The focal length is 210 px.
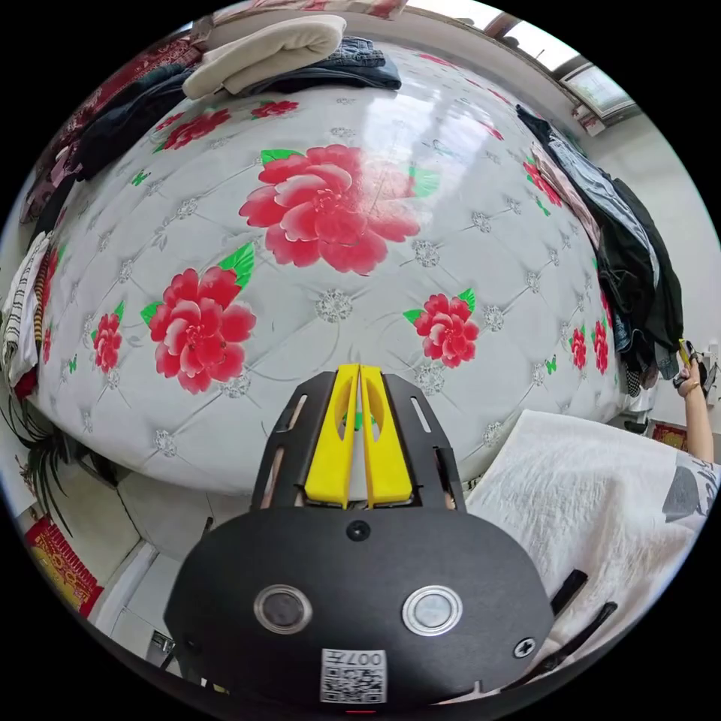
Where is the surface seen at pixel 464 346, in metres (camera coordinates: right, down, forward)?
(0.112, -0.022, 0.218)

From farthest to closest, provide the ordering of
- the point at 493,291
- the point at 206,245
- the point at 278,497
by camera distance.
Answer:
the point at 493,291, the point at 206,245, the point at 278,497

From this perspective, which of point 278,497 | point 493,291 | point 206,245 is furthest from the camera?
point 493,291

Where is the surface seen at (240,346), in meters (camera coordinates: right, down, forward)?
(-0.115, -0.019, 0.178)

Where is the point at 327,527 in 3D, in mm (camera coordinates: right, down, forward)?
(-9, 43, 46)

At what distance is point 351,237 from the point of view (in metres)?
0.192

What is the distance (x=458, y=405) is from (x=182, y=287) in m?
0.328

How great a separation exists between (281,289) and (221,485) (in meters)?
0.214

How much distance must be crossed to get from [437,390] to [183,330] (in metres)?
0.272

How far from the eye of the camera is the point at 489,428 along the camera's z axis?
0.751ft

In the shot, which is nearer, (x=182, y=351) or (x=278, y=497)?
(x=278, y=497)

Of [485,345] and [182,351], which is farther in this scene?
[485,345]

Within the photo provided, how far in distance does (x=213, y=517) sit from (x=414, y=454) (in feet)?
0.851

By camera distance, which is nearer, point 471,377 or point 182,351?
point 182,351

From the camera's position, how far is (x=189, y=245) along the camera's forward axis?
16.2 centimetres

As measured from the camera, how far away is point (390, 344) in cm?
20.2

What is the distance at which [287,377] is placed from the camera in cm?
18.7

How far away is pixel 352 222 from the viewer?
192 mm

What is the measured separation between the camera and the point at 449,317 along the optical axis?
0.213 meters

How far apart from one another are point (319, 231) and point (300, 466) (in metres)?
0.211

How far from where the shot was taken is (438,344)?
21.2cm

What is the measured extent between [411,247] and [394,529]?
23.7 cm

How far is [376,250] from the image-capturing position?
0.197 metres
